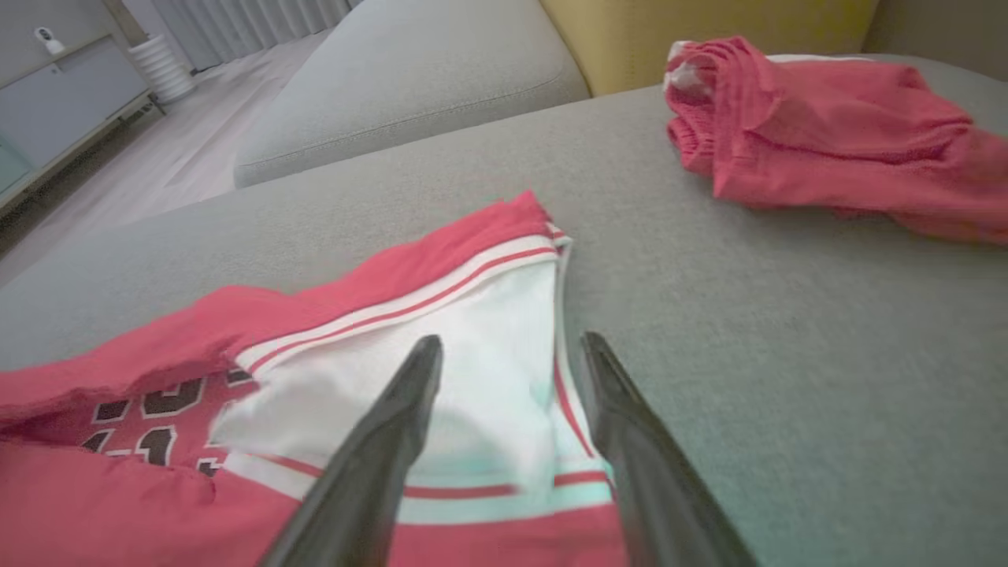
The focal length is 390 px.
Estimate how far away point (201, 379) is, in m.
0.212
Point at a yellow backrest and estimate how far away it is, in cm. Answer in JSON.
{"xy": [620, 32], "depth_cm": 44.0}
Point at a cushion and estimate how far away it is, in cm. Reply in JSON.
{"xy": [428, 68], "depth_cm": 56.5}
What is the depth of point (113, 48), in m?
2.185
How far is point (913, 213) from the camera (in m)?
0.159
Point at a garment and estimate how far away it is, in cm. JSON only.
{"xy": [261, 367], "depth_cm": 17.5}
